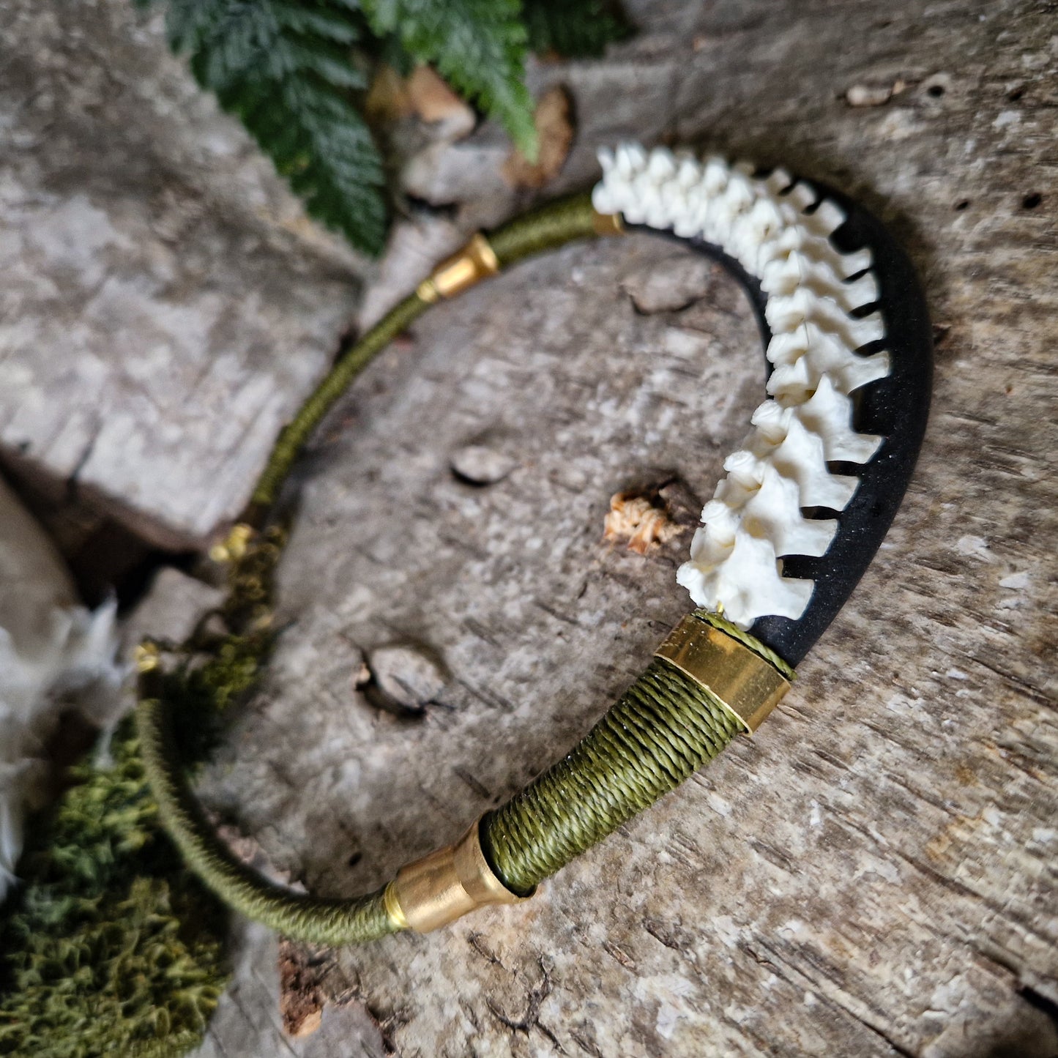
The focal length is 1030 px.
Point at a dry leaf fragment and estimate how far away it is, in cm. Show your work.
Pixel: (549, 142)
Endpoints: (523, 187), (567, 92)
Size in the image = sqrt((567 - 523)**2 + (187 - 92)**2) = 105 px
True size ~ 2.1 cm
Distance from the camera = focal length * true size / size in the image = 1030 * 2.1 / 105 = 20.6 cm
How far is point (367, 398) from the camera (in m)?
0.215
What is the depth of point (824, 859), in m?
0.127
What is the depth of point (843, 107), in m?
0.171
